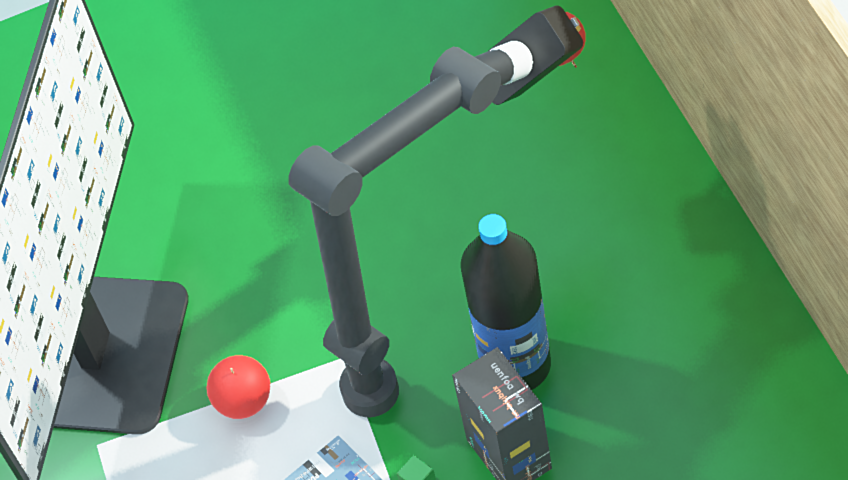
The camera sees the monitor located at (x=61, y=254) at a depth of 2.5 m.
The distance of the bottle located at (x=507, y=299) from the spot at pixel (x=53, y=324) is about 0.5 m.
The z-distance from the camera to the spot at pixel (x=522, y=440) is 2.4 m.
